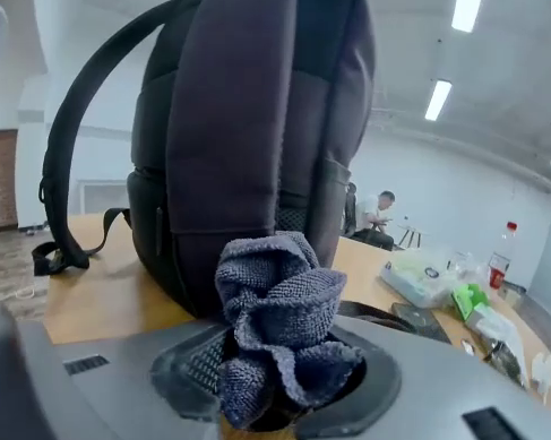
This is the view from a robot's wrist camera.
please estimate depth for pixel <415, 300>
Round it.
About 24 centimetres.
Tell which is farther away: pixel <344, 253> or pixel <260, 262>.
Pixel <344, 253>.
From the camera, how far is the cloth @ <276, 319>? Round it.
About 7 centimetres.
